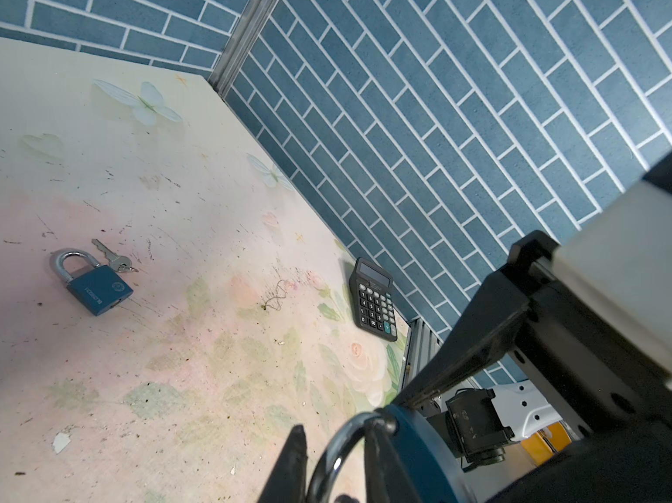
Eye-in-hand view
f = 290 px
To bring the silver key located at (120,262) within the gripper's grasp, should the gripper travel toward the camera image's right side?
Answer: No
Where should a text box go to avoid covering the silver key located at (120,262), right or left?
Answer: Right
